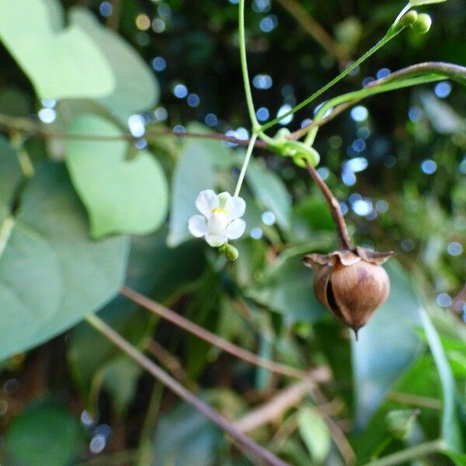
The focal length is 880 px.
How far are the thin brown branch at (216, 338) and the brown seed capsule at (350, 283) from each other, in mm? 89 millimeters
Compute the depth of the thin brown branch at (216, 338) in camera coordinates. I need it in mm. 203 millimeters
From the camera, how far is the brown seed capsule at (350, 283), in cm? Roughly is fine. 12 centimeters
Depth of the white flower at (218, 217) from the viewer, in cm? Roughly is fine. 11 centimeters
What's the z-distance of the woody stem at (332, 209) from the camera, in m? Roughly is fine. 0.12 meters
